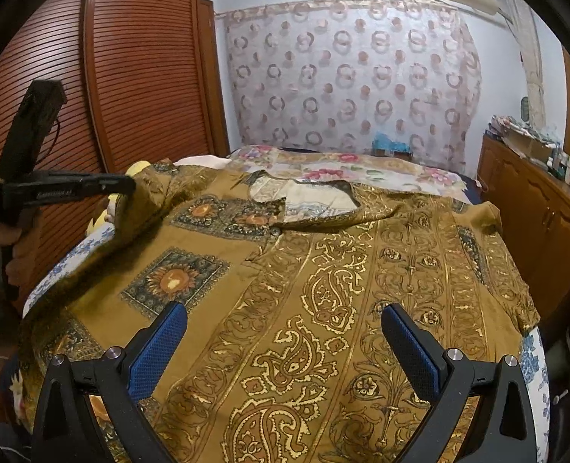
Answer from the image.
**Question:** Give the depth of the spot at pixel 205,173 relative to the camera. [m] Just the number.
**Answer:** 0.423

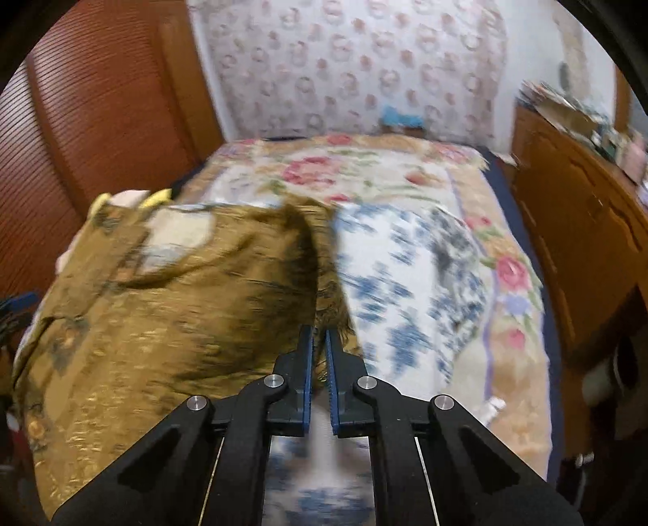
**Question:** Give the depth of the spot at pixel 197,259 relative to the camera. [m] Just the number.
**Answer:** 0.235

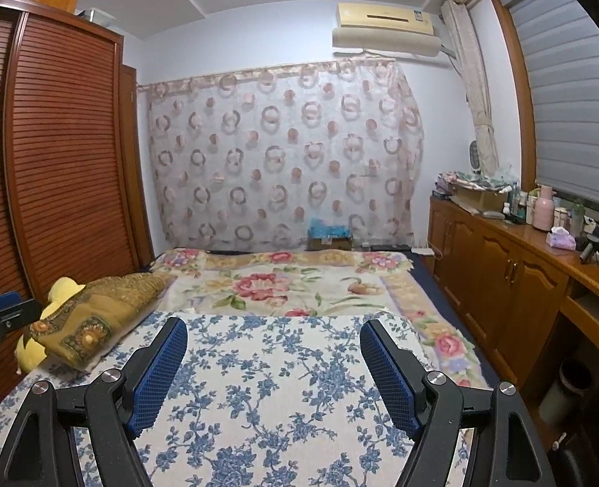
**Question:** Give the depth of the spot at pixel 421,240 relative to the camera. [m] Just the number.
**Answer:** 2.182

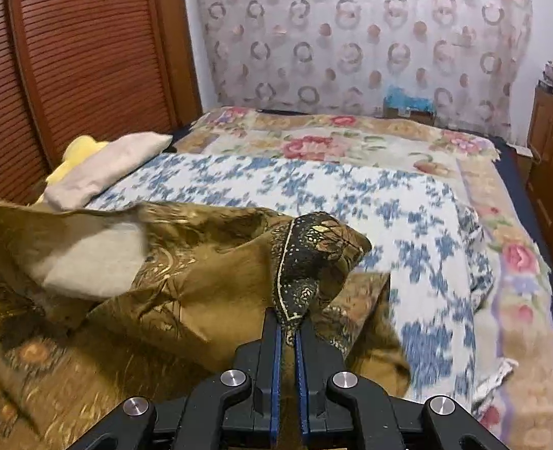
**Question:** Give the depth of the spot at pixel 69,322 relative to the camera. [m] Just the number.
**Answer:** 0.224

